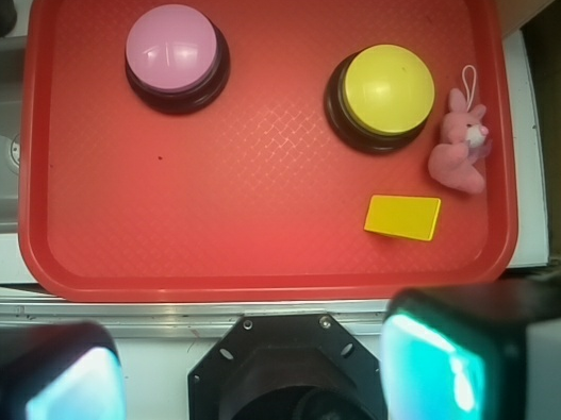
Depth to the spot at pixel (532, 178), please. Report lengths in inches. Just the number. 13
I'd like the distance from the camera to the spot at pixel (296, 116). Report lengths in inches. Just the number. 12
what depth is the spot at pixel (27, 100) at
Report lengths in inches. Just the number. 11
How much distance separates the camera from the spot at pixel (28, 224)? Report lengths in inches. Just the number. 11
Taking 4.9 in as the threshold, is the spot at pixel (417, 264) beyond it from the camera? yes
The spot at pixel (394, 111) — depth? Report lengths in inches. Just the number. 11
